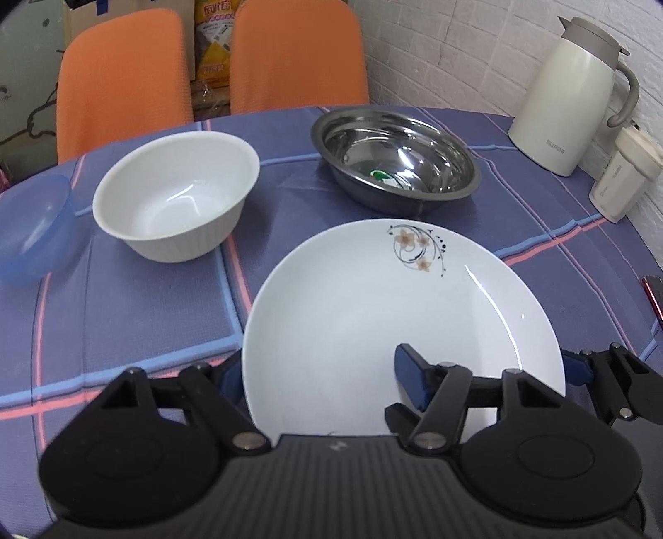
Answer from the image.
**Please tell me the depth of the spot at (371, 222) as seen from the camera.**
18.8 cm

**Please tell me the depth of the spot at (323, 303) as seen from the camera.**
17.2 cm

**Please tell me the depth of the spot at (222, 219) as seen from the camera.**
16.1 cm

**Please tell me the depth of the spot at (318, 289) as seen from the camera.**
17.2 cm

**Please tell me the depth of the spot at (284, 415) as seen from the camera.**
12.2 cm

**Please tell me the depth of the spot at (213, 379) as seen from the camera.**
9.6 cm

